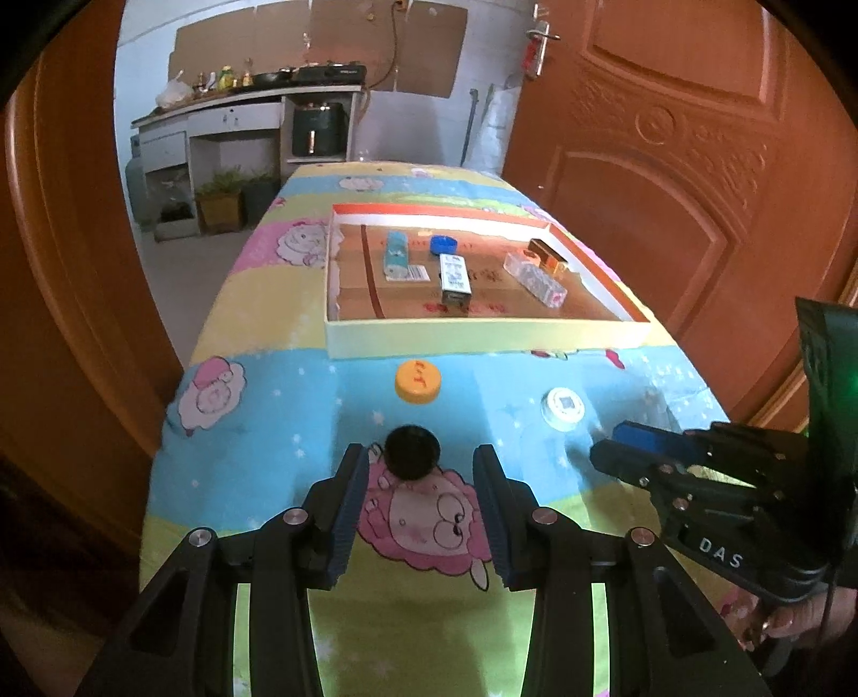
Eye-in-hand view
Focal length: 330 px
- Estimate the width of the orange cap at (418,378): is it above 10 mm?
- yes
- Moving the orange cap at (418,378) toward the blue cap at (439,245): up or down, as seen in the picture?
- up
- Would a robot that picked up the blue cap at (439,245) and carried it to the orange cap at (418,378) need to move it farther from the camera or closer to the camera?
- closer
